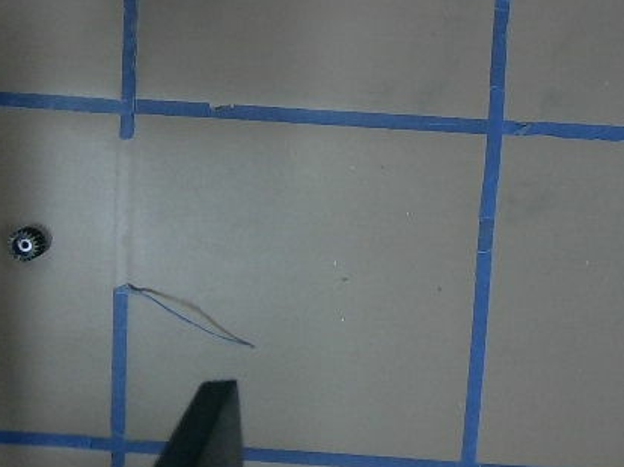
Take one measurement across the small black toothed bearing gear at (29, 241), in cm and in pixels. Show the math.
True size ≈ 2.5 cm
Edge pixels: (11, 251), (45, 234)
Size in the image = √((45 − 11)² + (251 − 234)²) = 38 px
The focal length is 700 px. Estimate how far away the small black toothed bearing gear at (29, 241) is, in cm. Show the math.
Depth = focal length × true size ÷ size in the image = 700 × 2.5 ÷ 38 = 46.1 cm
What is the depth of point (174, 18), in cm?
46.0
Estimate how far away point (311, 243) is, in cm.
47.2
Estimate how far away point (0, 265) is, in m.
0.477
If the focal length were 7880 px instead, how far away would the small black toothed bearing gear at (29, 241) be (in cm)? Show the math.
Depth = focal length × true size ÷ size in the image = 7880 × 2.5 ÷ 38 = 518.4 cm
